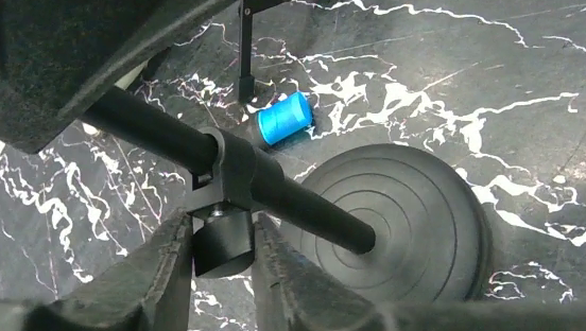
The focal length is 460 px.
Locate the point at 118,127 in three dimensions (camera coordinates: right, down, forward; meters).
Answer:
(-0.043, -0.009, 0.108)

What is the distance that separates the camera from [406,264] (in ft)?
0.758

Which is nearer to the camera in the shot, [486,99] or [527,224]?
[527,224]

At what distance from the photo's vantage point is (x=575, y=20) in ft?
0.821

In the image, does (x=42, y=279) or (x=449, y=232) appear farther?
(x=42, y=279)

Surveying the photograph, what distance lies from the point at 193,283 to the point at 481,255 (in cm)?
18.2

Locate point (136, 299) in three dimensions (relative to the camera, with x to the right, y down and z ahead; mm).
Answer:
(-26, 23, 74)

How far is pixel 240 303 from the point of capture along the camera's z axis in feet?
0.942

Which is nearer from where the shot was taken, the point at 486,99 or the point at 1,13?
the point at 1,13

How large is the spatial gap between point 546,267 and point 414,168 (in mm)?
72

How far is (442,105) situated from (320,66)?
9.2 cm

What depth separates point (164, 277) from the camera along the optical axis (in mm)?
86

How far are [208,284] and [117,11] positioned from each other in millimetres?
250

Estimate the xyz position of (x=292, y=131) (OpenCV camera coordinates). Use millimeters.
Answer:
(-1, -23, 305)

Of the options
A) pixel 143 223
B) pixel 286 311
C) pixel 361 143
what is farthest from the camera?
pixel 143 223

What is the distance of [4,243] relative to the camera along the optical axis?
18.19 inches

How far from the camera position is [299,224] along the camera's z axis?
0.179m

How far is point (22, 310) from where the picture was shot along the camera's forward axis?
0.100ft

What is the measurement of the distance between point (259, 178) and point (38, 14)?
8.3 centimetres

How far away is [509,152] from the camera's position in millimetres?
242

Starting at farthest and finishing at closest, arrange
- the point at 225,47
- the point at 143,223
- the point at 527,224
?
the point at 225,47 → the point at 143,223 → the point at 527,224

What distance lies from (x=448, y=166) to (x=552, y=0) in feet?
0.344

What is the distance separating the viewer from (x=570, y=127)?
0.233 metres
